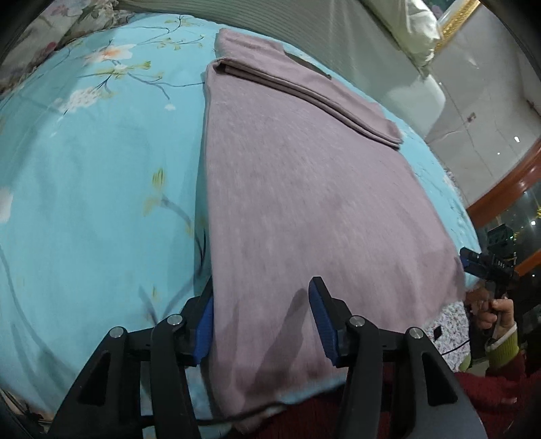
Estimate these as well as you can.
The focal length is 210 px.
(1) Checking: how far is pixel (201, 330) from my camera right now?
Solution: ~7.6 cm
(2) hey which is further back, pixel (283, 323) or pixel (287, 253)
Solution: pixel (287, 253)
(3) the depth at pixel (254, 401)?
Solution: ~8.5 cm
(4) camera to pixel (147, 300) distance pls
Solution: ~9.4 cm
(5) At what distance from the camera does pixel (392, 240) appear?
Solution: ~19.6 cm
